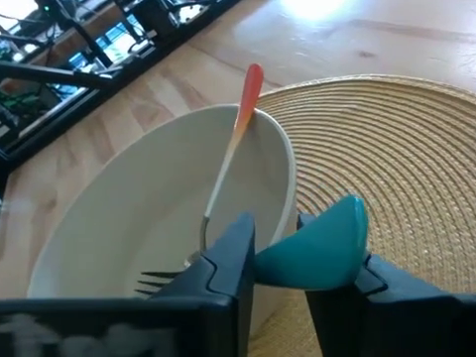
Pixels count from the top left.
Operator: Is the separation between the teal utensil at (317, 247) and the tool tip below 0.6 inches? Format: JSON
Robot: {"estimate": false}
